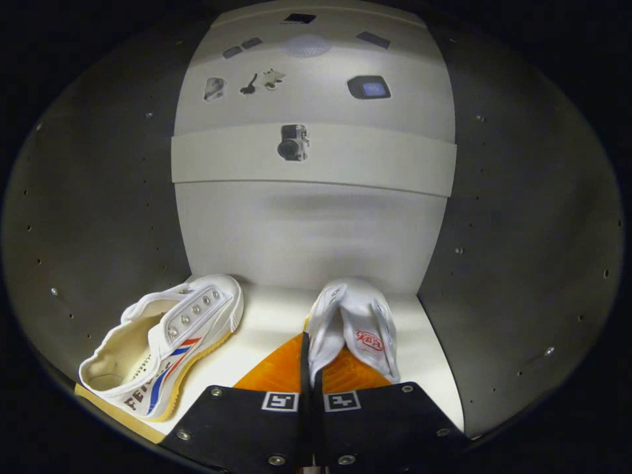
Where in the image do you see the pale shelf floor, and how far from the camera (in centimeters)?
(268,322), 21.8cm
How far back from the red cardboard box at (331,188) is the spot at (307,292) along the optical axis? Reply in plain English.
I don't see the red cardboard box anywhere in the frame.
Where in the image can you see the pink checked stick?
There isn't a pink checked stick in this view.
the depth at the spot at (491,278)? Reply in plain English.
Roughly 12.8cm.
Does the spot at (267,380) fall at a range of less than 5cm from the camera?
No
